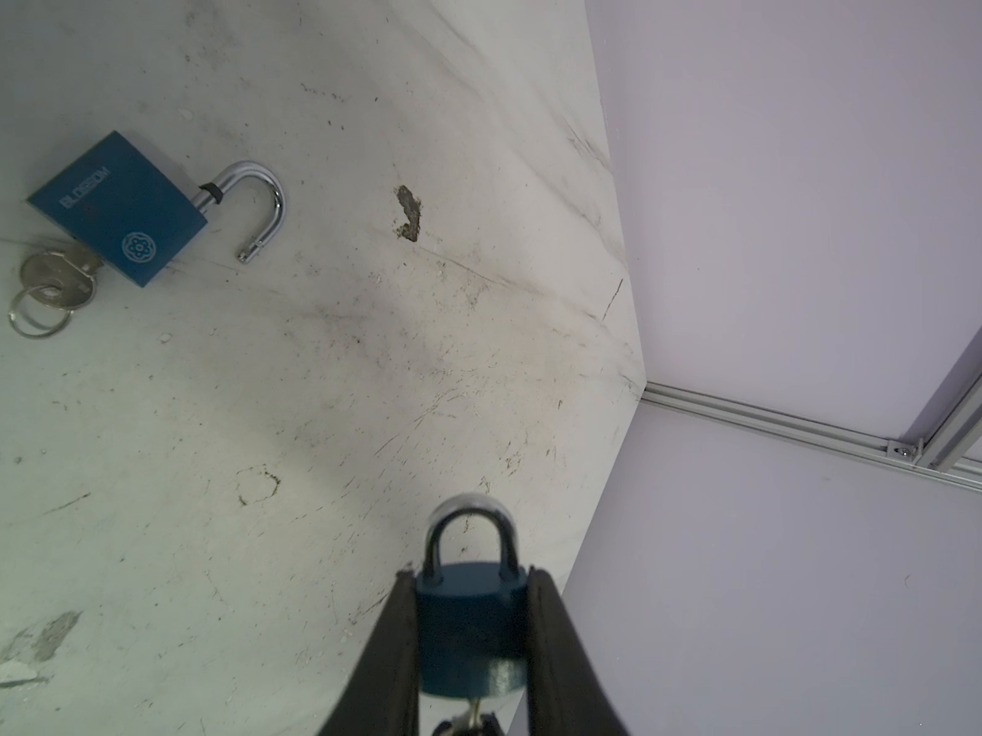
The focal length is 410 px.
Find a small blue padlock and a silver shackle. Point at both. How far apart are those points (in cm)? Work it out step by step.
Small blue padlock: at (471, 596), depth ≈ 8.2 cm
Silver shackle: at (471, 504), depth ≈ 9.6 cm
Offset in the image plane ≈ 1.3 cm
Depth offset = 9.6 - 8.2 = 1.4 cm
Straight-line distance = √(offset in the image plane² + depth offset²) = √(1.3² + 1.4²) = 1.9 cm
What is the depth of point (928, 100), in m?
0.324
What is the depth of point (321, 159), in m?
0.210
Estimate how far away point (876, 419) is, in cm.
59.5
